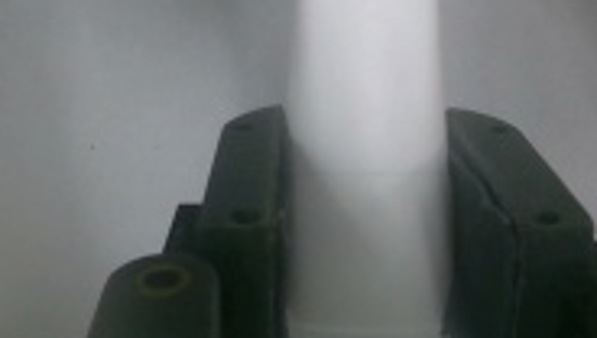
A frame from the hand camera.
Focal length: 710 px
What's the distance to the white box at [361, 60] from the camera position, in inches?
About 3.3 in.
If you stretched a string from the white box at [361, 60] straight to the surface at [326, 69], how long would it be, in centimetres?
About 0.4 cm.
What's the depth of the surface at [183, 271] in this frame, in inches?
About 2.8 in.
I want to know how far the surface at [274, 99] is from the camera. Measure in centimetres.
About 17.6 cm.
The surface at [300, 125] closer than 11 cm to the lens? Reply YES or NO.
YES.
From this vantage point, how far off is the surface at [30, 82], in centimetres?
About 18.5 cm.
